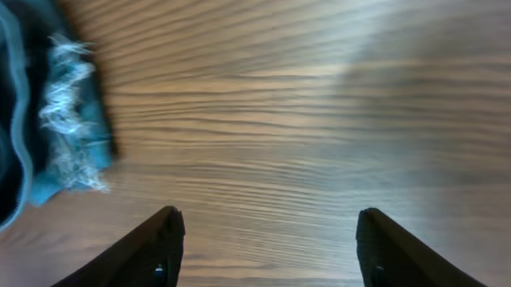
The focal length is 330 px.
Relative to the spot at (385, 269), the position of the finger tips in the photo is higher.
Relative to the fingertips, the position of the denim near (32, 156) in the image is higher.
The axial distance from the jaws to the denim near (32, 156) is 6.4 in.
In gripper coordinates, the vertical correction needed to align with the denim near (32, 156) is 3.4 in down.
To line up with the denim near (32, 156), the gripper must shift left.
